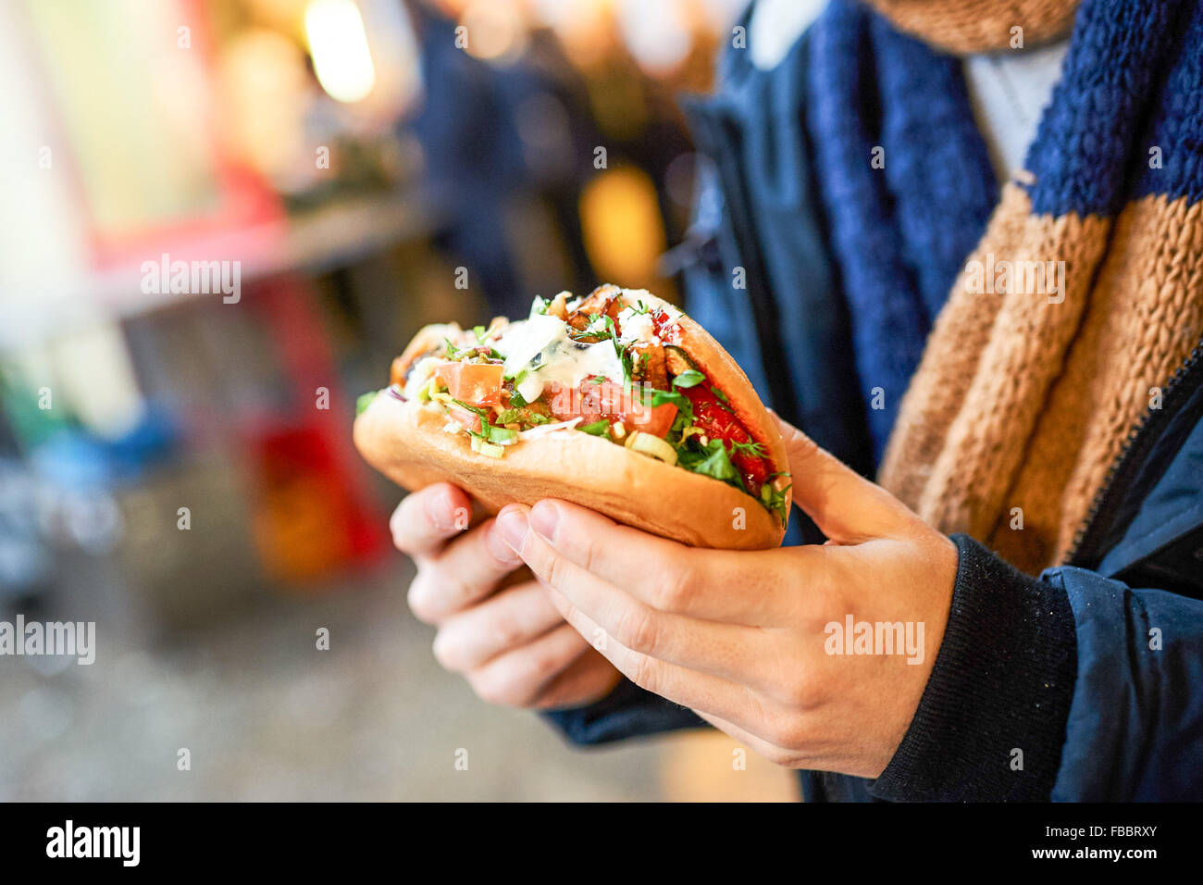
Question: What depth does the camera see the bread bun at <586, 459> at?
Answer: The estimated depth of the bread bun at <586, 459> from the camera is 13.9 inches.

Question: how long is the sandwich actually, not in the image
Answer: At full length, the sandwich measures close to 6.1 inches.

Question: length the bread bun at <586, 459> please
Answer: Along its longest axis, the bread bun at <586, 459> measures 6.0 inches.

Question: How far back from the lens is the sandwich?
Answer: The sandwich has a depth from the camera of 14.7 inches.

